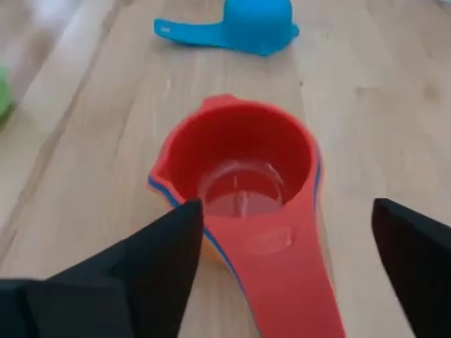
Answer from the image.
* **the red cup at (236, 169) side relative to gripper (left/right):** left
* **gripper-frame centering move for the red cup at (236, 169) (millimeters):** left 21, down 24
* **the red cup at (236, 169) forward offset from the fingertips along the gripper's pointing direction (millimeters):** 93
